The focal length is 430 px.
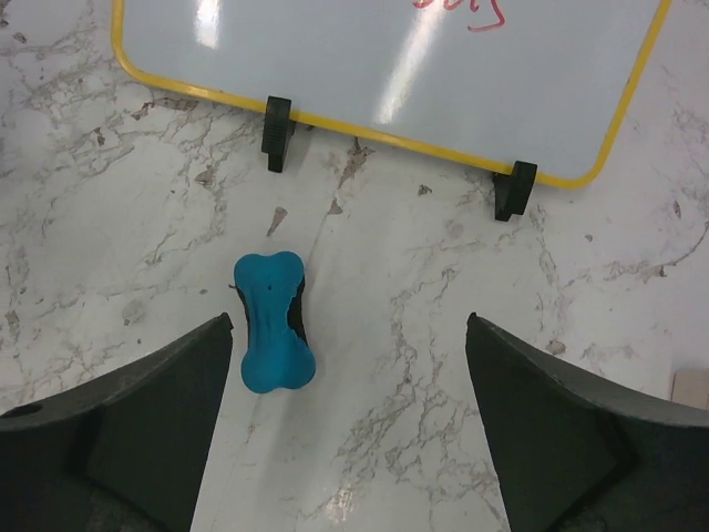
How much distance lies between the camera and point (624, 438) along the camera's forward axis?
6.3cm

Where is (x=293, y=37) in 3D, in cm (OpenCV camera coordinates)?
(-3.3, -13.0, 24.3)

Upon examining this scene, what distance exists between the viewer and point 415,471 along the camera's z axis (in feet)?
0.76

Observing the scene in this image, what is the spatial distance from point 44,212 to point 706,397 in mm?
402

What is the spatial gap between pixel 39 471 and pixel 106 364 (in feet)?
0.61

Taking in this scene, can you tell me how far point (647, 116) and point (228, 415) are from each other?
1.221 feet

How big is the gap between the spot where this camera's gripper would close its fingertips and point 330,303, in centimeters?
10.4

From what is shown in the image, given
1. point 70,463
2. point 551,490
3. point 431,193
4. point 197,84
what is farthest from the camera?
point 431,193

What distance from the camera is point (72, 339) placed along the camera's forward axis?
22.5 cm

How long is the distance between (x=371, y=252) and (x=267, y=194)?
7.3cm

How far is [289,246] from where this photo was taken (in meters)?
0.26

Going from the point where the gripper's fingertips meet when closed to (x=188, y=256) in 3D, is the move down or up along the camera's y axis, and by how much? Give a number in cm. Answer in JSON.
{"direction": "up", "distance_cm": 2.7}

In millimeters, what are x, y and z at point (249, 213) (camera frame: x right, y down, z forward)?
(-62, -32, 261)

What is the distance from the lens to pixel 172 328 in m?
0.23

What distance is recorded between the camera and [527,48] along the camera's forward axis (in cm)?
24.7

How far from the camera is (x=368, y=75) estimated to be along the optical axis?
0.25 metres

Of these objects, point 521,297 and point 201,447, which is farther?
point 521,297

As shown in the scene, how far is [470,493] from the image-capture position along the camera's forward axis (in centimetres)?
23.3

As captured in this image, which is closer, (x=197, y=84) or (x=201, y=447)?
(x=201, y=447)

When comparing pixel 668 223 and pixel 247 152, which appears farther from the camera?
pixel 668 223

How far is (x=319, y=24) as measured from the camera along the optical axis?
241mm

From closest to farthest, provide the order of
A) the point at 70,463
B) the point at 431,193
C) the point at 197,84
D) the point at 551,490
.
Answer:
the point at 70,463 → the point at 551,490 → the point at 197,84 → the point at 431,193

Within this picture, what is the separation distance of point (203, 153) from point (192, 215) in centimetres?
4.2

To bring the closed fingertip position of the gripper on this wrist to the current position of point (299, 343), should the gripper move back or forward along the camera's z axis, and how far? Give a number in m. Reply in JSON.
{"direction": "forward", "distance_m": 0.072}

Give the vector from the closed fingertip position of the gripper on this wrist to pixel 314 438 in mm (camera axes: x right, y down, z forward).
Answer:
(-18, 70, 80)

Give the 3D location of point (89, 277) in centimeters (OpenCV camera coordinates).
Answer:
(-14.5, 0.6, 23.6)

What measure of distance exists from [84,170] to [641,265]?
0.36m
